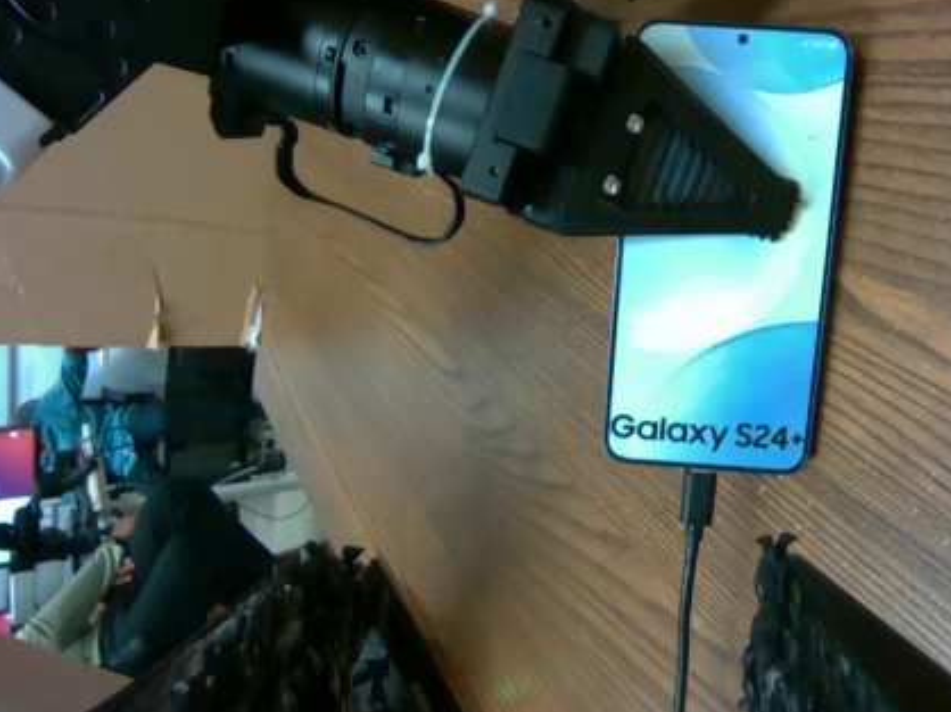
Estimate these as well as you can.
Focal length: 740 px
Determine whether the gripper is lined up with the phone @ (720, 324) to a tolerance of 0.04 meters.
no
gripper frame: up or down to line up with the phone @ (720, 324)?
down
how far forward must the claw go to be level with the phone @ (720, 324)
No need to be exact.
17 centimeters
